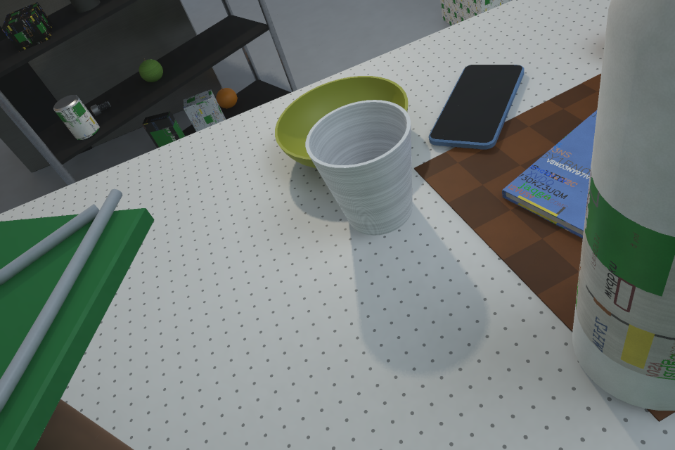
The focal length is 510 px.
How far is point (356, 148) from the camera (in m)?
0.478
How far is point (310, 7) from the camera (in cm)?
241.2
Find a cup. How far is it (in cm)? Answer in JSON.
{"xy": [372, 182], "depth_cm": 40.9}
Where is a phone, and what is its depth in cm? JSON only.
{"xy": [477, 107], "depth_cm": 54.3}
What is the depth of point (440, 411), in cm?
34.4
